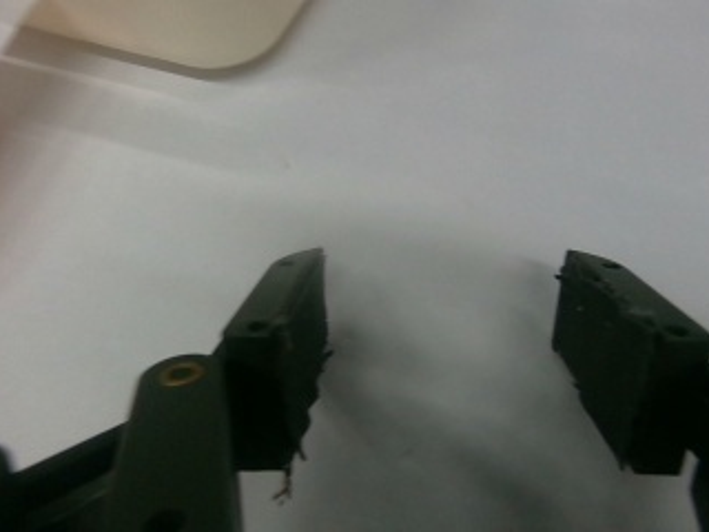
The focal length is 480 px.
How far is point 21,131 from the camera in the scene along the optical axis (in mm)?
150

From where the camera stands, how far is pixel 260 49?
15.1 centimetres

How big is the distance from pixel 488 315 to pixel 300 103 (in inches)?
3.37

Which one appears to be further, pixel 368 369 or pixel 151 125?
pixel 151 125

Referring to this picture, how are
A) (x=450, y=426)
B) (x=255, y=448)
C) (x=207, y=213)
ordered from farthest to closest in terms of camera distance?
(x=207, y=213) → (x=450, y=426) → (x=255, y=448)

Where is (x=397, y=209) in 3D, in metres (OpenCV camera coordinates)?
(0.012, -0.015, 0.127)

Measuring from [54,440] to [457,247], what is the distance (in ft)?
0.323

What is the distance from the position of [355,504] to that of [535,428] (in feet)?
0.131

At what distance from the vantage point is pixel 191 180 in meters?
0.136

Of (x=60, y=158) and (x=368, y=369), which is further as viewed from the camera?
(x=60, y=158)

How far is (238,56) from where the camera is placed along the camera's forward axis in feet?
0.487

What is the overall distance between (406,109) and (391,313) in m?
0.065

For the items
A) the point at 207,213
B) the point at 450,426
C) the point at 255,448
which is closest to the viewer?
the point at 255,448

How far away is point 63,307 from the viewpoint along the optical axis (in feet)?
0.390

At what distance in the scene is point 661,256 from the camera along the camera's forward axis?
114mm

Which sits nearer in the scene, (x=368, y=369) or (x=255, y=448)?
(x=255, y=448)

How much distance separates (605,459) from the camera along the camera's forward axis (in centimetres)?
9.4

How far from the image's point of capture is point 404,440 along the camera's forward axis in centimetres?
10.0

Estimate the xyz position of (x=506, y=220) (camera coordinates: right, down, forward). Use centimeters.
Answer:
(4.0, -1.2, 12.3)

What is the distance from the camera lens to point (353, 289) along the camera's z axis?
117mm

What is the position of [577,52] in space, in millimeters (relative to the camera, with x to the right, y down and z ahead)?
(73, -70, 151)

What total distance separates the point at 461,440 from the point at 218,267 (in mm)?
70

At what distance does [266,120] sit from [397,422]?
0.094 meters
